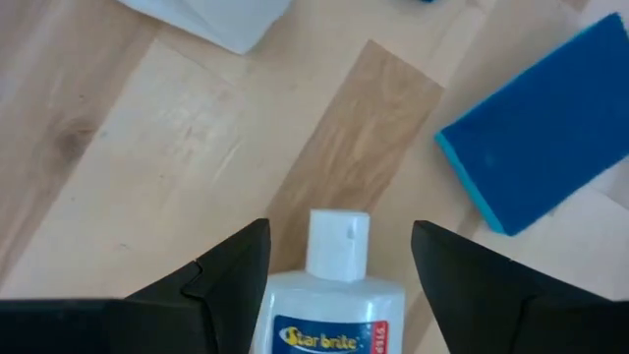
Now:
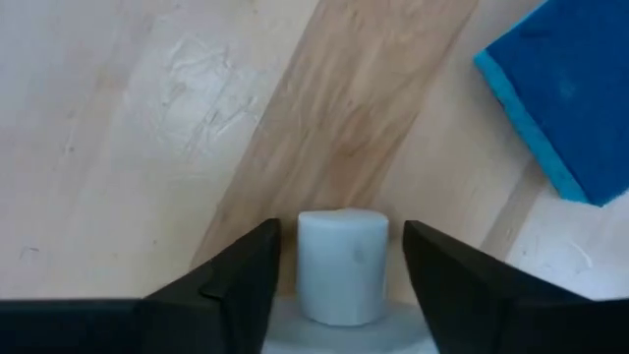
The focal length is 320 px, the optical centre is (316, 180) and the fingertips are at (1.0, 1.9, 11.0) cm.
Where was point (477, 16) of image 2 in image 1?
[437, 109]
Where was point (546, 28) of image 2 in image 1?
[481, 121]
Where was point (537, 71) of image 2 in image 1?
[472, 148]
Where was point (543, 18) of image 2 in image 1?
[479, 115]
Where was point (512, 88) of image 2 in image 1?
[457, 157]
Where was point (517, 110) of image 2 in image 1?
[461, 172]
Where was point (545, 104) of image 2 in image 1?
[478, 170]
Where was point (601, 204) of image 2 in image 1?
[512, 235]
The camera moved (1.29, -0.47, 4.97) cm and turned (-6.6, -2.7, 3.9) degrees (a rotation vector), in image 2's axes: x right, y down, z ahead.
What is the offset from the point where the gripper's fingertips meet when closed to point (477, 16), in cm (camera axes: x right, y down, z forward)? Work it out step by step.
In image 1: (437, 109)
Lens distortion: small
Corrected for the turn = (437, 109) rotated by (6.6, 2.7, -3.9) degrees = (452, 58)
Disparity in y = 58 - 16 = 42 px
Pixels from centre = 58 - 180 = -122 px
Depth = (focal length * move down - pixels from centre * move ahead) / disparity = (320 * (-0.47) - (-122) * 4.97) / 42 = (-150.4 - (-606.34)) / 42 = 455.94 / 42 = 10.9 cm
Right of the camera = (x - centre x) * depth / focal length = (477 - 316) * 10.9 / 320 = 5.5 cm
Down from the camera = (y - centre y) * depth / focal length = (16 - 180) * 10.9 / 320 = -5.6 cm
From the fingertips = (right, down, depth) - fingertips = (5.5, -5.6, 10.9) - (1.0, 1.9, 11.0) = (4.5, -7.5, -0.1) cm
Would closing now pinch that exact spot? no
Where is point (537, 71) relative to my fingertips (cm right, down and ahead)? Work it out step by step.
In image 1: (472, 148)
Lens distortion: small
Corrected for the turn = (472, 148) rotated by (6.6, 2.7, -3.9) degrees = (491, 97)
Disparity in x = 491 - 537 = -46 px
Pixels from centre = 491 - 316 = 175 px
Depth = (focal length * move right - pixels from centre * move ahead) / disparity = (320 * 1.29 - 175 * 4.97) / (-46) = (412.8 - 869.75) / (-46) = -456.95 / (-46) = 9.9 cm
Right of the camera = (x - centre x) * depth / focal length = (537 - 316) * 9.9 / 320 = 6.8 cm
Down from the camera = (y - centre y) * depth / focal length = (71 - 180) * 9.9 / 320 = -3.4 cm
From the fingertips = (right, down, depth) - fingertips = (6.8, -3.4, 9.9) - (1.0, 1.9, 11.0) = (5.8, -5.3, -1.1) cm
Would closing now pinch that exact spot? no
